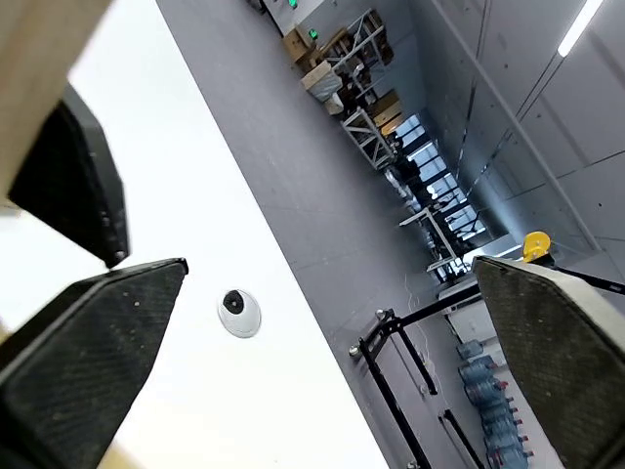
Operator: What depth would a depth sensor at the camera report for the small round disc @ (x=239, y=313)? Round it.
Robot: About 0.31 m
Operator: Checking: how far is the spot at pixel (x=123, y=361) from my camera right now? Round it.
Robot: About 0.07 m
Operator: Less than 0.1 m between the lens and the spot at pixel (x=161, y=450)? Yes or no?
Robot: No
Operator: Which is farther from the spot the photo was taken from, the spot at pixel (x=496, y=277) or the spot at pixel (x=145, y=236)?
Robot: The spot at pixel (x=145, y=236)
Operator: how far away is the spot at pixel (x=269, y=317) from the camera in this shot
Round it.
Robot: About 0.35 m
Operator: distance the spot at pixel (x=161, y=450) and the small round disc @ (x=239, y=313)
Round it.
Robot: About 0.14 m
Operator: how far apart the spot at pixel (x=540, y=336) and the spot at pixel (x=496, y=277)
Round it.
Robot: About 0.02 m
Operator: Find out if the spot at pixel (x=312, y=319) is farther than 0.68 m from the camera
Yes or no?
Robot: No
